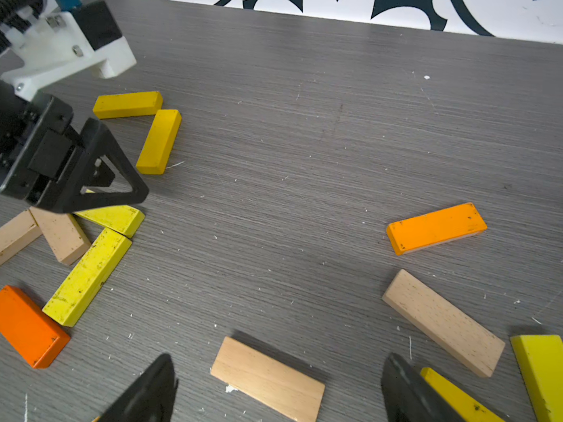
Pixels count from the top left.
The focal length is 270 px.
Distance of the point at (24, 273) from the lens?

Roughly 29.7 cm from the viewpoint.

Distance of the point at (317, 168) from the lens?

Roughly 32.0 cm from the viewpoint.

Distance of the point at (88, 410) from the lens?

Roughly 23.1 cm from the viewpoint.

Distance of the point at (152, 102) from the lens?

Roughly 38.5 cm from the viewpoint.

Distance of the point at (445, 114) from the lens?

Roughly 34.2 cm from the viewpoint.

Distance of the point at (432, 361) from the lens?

Roughly 21.9 cm from the viewpoint.

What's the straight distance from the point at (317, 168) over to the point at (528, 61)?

Around 34.5 cm, point to point.

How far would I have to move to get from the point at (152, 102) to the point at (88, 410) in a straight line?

Estimated: 33.8 cm.

